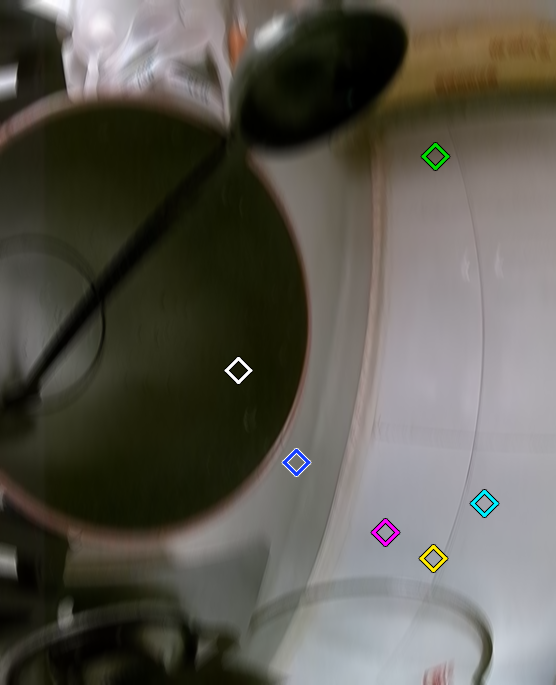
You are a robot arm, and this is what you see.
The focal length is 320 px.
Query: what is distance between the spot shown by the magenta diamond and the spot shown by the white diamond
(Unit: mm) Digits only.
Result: 286
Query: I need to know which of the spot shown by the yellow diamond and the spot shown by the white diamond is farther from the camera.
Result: spot shown by the yellow diamond
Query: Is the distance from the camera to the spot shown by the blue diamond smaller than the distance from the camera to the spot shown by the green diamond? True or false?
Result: true
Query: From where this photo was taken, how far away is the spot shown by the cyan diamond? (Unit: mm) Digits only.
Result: 243
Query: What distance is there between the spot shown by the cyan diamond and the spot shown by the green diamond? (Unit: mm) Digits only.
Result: 468
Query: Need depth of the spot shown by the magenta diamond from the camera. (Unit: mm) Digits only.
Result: 286
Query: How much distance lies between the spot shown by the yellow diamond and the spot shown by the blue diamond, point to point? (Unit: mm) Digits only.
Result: 187
